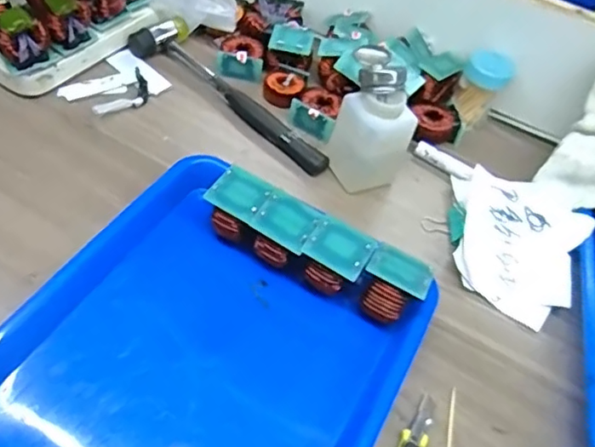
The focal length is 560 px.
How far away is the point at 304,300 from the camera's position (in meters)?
0.460

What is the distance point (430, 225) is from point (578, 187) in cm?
14.7

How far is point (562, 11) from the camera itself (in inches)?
23.39

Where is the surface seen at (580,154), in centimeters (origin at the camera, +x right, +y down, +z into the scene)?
(26.4, -6.4, 56.3)

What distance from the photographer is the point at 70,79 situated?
0.587 m

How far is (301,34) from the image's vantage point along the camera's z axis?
643mm

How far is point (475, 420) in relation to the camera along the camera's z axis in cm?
42.3

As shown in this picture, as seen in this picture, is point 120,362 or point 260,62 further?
point 260,62

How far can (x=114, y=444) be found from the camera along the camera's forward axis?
353 millimetres

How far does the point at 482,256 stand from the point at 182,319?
0.277 meters

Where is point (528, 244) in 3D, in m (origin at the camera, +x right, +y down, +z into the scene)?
(0.209, 0.020, 0.537)

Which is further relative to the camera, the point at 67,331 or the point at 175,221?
the point at 175,221

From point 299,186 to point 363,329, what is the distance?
16.4cm

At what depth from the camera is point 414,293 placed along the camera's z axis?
425mm

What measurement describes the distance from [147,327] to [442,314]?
0.242 meters

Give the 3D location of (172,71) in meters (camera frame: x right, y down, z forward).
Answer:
(-0.142, -0.171, 0.633)

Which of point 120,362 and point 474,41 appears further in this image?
point 474,41

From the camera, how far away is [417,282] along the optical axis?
1.418 ft

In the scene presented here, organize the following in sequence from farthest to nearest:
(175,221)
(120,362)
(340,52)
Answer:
(340,52) > (175,221) > (120,362)

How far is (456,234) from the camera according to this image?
533 mm

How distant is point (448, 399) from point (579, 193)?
0.857ft

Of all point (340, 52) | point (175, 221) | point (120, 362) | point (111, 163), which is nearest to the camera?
point (120, 362)

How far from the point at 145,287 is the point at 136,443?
0.410ft
